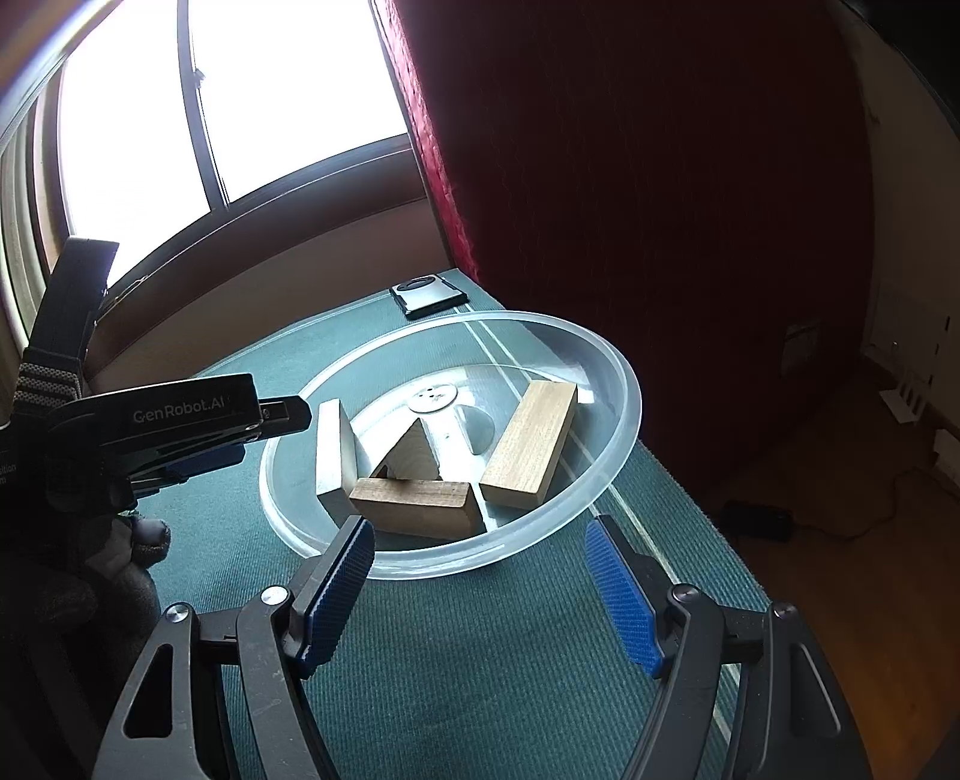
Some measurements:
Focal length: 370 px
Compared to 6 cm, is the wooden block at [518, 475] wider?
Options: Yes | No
No
